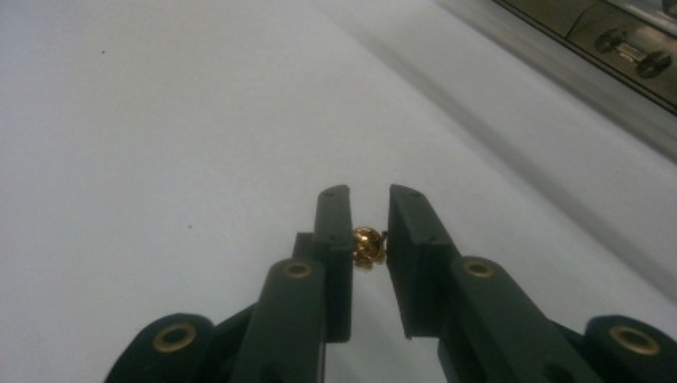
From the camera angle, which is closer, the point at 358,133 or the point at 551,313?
the point at 551,313

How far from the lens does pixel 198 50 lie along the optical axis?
212mm

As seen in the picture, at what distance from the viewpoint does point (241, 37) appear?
218 millimetres

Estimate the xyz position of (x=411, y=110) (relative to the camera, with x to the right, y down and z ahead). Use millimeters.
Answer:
(40, -44, 189)

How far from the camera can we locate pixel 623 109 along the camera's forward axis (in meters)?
0.190

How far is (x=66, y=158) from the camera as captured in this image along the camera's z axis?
0.168 m

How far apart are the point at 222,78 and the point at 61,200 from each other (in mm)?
100

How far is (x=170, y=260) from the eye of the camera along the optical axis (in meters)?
0.143

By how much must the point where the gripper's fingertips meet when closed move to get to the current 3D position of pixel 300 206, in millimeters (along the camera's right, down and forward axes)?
(-26, 0, 46)

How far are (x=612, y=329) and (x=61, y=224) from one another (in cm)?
19.1

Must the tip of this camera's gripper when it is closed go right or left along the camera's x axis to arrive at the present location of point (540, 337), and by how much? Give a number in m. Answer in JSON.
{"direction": "right", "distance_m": 0.022}

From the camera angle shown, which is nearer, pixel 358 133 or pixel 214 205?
pixel 214 205

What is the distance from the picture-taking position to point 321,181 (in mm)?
165

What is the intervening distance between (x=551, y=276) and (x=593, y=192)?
52mm

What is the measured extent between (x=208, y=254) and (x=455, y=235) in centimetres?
10.7

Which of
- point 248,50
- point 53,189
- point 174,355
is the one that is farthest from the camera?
point 248,50

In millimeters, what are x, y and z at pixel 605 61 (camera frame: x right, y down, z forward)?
(157, -76, 201)

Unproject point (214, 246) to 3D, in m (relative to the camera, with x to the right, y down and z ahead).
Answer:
(-0.052, 0.023, 0.147)

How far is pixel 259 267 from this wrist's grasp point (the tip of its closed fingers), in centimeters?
5.7

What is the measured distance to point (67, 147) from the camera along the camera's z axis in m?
0.171

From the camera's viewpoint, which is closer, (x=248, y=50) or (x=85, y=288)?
(x=85, y=288)

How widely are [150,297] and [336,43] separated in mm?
173

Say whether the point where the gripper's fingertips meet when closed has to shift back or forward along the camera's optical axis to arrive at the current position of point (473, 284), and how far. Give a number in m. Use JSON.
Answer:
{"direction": "back", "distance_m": 0.048}

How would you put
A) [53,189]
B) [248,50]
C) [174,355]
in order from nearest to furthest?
1. [174,355]
2. [53,189]
3. [248,50]

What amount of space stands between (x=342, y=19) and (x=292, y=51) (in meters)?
0.045

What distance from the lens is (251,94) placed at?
0.193 m

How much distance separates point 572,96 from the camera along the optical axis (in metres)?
0.196
